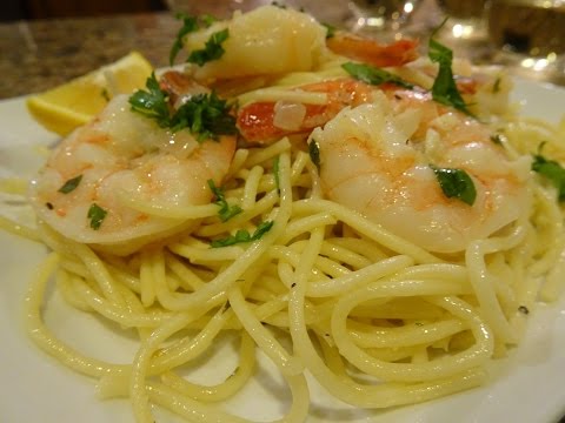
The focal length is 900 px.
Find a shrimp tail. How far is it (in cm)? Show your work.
Pixel: (373, 49)
Edges: (326, 44), (418, 55)
Span in pixels = sqrt((418 - 326)^2 + (55 - 44)^2) = 93 px
Actual span ≈ 2.7 cm
Distance from the camera = focal length * actual span / span in pixels = 900 * 2.7 / 93 = 26.1 cm
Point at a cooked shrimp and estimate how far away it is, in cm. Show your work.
Pixel: (406, 176)
Edges: (314, 132), (524, 207)
Span in pixels = sqrt((524 - 314)^2 + (207 - 132)^2) = 223 px
Actual span ≈ 5.3 cm
Distance from the camera = focal length * actual span / span in pixels = 900 * 5.3 / 223 = 21.4 cm
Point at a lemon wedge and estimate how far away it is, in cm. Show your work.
Pixel: (87, 94)
Edges: (35, 119), (150, 64)
Span in pixels = sqrt((150 - 35)^2 + (119 - 64)^2) = 127 px
Actual span ≈ 4.1 cm
Distance from the camera = focal length * actual span / span in pixels = 900 * 4.1 / 127 = 29.1 cm
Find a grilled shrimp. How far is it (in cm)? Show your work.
Pixel: (287, 46)
Edges: (186, 44), (417, 46)
Span in pixels = sqrt((417 - 186)^2 + (46 - 44)^2) = 231 px
Actual span ≈ 6.3 cm
Distance from the camera = focal length * actual span / span in pixels = 900 * 6.3 / 231 = 24.5 cm
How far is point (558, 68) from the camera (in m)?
0.39
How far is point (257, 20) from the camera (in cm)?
24.0
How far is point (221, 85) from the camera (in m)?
0.26
